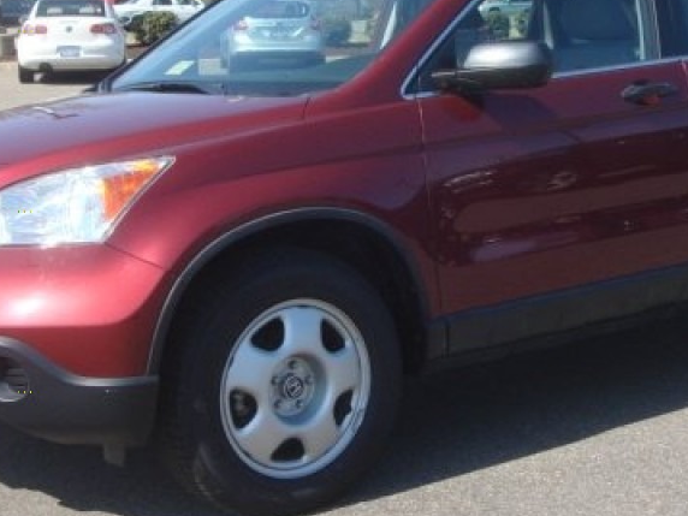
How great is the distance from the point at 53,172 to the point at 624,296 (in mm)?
2161

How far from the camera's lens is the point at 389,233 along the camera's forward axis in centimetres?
402

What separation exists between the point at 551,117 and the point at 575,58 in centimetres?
34

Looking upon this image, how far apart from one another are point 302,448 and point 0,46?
26903 millimetres

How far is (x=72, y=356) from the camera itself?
3.58 m

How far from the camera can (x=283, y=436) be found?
393 centimetres

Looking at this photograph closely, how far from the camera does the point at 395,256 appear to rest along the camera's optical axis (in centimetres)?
411

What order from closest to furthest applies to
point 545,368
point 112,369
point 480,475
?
point 112,369
point 480,475
point 545,368

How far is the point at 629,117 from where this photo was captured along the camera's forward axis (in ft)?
15.1

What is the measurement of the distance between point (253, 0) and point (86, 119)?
48.1 inches

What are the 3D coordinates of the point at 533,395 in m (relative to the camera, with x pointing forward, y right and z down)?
(5.22, 0.79, 0.57)

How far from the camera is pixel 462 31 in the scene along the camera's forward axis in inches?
169

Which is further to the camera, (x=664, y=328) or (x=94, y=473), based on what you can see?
(x=664, y=328)

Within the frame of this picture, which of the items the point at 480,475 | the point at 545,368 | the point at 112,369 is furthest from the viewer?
the point at 545,368

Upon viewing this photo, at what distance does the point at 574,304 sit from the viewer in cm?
451

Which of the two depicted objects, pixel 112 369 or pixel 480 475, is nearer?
pixel 112 369

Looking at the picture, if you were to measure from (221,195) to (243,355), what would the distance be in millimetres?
492

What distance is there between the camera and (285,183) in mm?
3835

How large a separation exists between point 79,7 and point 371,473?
20.4 meters

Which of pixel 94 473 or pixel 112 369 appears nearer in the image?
pixel 112 369

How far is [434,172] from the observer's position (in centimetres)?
411

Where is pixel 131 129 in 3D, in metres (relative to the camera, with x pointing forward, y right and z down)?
(3.85, -0.65, -0.39)

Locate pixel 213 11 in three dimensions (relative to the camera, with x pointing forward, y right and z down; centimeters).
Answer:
(525, -54, -103)
